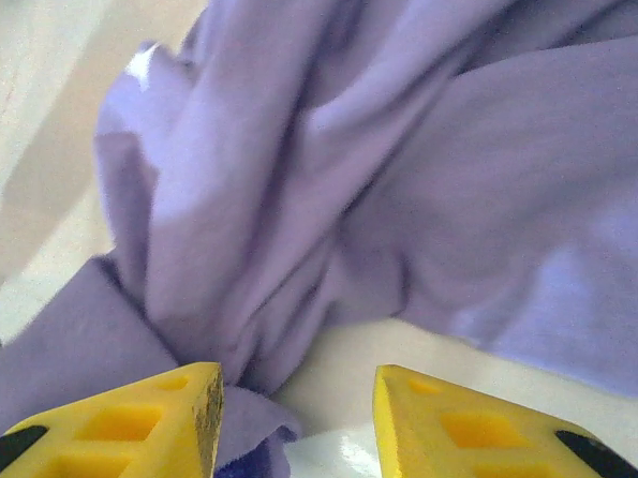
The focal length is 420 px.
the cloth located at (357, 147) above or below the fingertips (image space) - above
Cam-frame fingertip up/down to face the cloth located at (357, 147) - up
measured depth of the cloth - 0.15 metres
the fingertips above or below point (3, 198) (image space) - below
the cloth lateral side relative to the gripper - right
